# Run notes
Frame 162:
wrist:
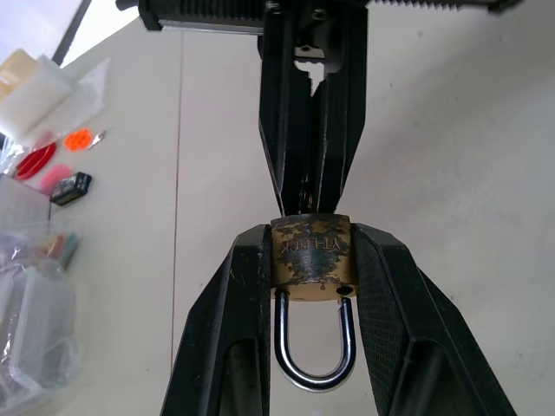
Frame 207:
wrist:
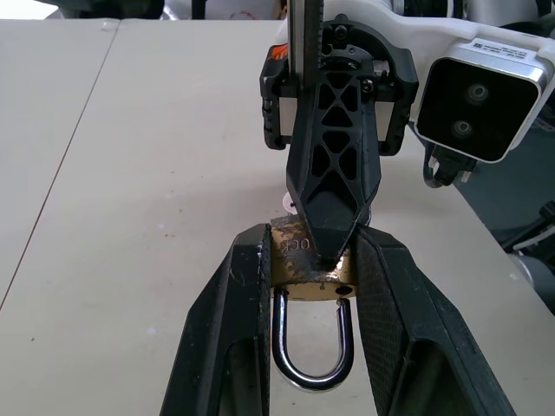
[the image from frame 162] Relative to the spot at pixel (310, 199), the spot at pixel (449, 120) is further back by 11.7 centimetres.
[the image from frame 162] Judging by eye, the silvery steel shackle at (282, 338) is 8.7 centimetres from the camera.
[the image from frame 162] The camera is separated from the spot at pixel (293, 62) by 10.3 centimetres.
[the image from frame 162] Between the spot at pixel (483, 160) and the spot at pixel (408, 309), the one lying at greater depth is the spot at pixel (483, 160).
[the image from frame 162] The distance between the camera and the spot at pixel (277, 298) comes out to 9.2 centimetres.
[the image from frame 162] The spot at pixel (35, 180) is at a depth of 46.8 centimetres.
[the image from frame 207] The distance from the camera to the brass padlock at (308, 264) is 8.9 centimetres.
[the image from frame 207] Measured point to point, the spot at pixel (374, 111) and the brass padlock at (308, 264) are 6.7 centimetres apart.
